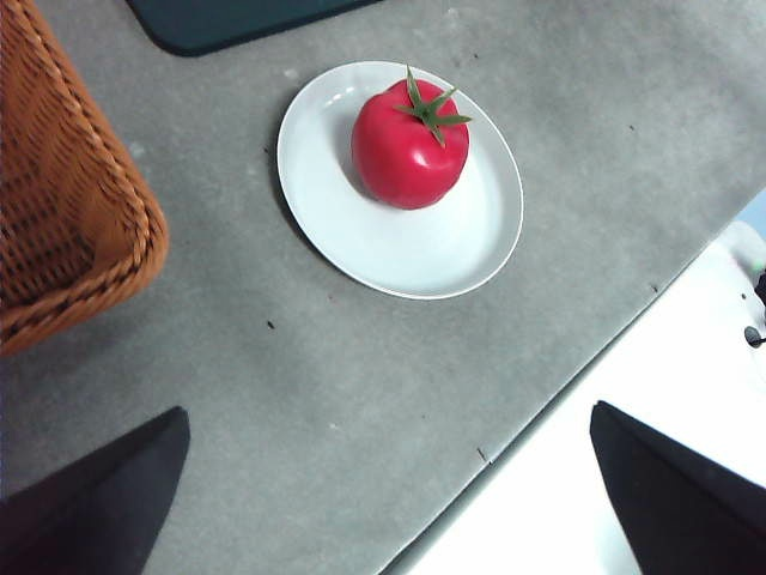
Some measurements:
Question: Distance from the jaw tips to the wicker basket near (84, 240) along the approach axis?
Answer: Approximately 19 cm

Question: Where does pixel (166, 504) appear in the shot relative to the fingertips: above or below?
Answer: Below

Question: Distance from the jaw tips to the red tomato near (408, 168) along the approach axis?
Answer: Approximately 23 cm

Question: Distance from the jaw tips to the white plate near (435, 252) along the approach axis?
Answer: Approximately 27 cm

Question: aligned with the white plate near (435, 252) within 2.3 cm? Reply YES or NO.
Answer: NO

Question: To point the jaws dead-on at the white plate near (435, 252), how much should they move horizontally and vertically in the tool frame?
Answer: 3 cm to the right and 4 cm down

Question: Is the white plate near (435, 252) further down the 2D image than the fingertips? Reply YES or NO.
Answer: NO

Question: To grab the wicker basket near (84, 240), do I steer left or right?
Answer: Left

